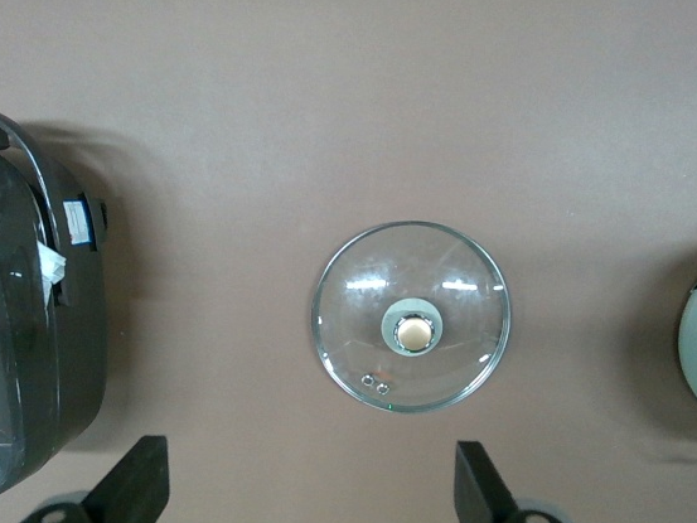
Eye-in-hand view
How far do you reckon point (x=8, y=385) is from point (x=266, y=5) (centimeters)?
46.8 cm.
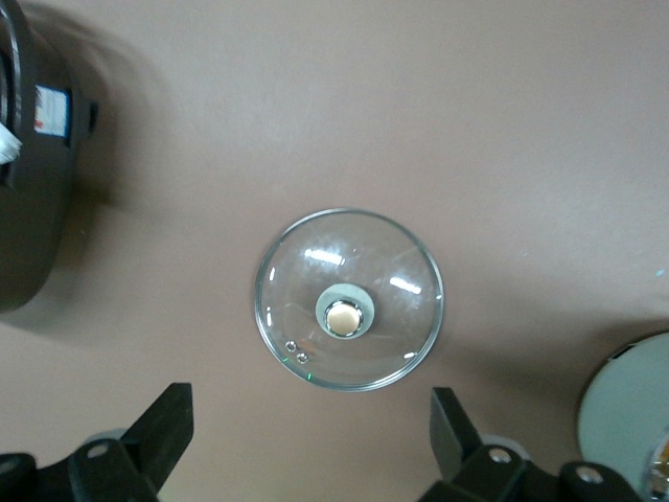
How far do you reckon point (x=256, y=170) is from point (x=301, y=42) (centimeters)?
15.9 cm.
